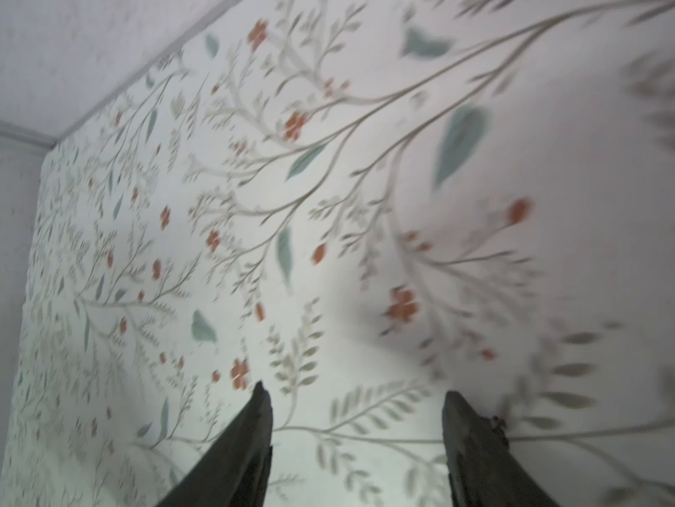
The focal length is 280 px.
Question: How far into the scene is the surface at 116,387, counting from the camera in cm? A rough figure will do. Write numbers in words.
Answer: Twenty-seven centimetres

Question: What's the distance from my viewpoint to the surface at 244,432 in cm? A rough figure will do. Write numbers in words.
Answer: Eight centimetres

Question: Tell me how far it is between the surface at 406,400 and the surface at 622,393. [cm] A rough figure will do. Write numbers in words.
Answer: Six centimetres

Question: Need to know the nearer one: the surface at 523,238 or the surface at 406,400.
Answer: The surface at 523,238

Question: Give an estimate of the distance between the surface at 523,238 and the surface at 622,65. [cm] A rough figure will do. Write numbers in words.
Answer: Five centimetres

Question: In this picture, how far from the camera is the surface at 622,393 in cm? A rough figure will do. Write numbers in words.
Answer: Seven centimetres

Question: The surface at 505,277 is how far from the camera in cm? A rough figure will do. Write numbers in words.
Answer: Nine centimetres

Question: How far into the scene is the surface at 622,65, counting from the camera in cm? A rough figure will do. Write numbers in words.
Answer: Seven centimetres

